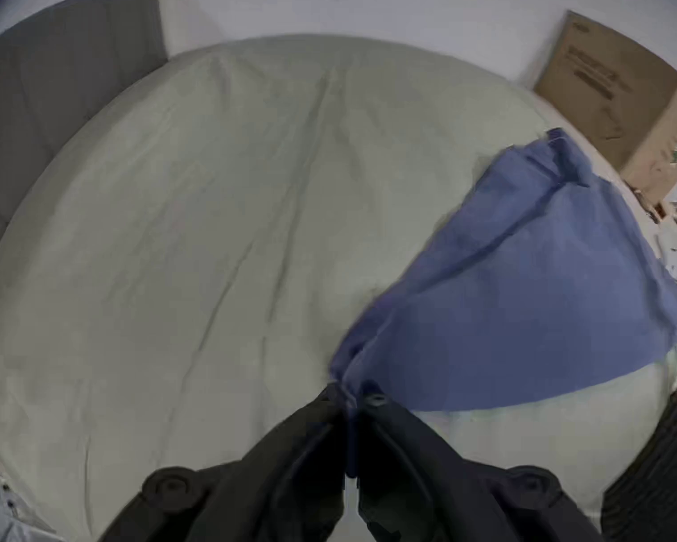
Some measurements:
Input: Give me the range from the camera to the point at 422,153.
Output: 237 mm
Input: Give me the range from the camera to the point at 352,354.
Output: 136 mm
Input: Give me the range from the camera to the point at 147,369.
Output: 118 mm
